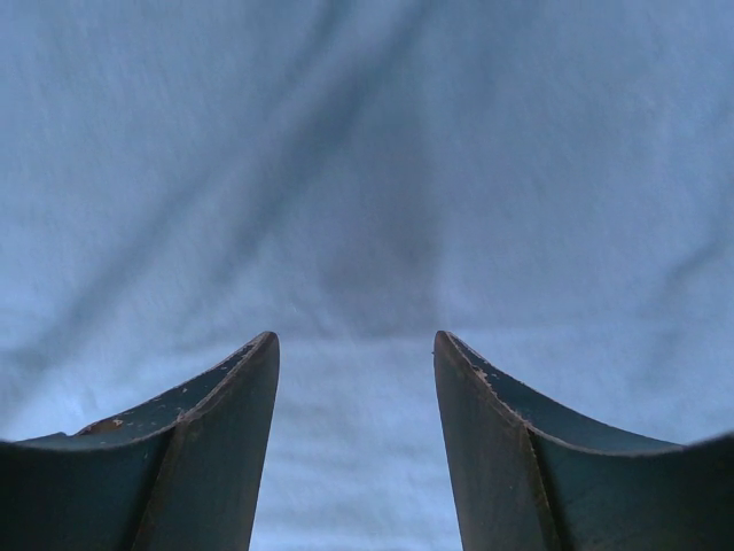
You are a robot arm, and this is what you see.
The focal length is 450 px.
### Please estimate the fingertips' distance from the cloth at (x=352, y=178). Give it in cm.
5.5 cm

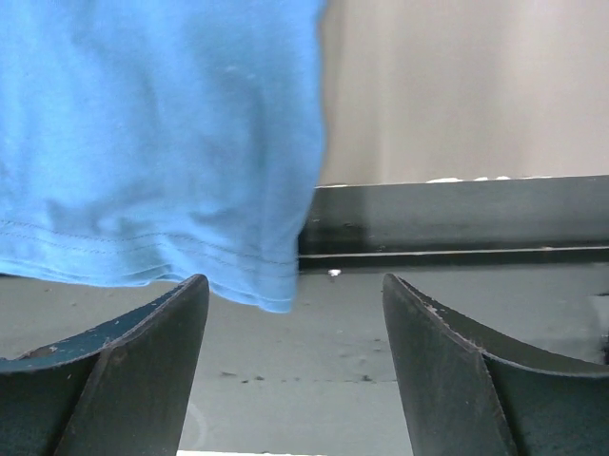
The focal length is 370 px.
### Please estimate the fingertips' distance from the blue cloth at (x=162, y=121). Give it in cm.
9.1 cm

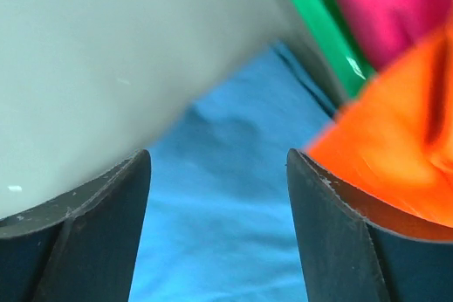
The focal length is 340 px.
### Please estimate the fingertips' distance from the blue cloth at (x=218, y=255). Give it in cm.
15.6 cm

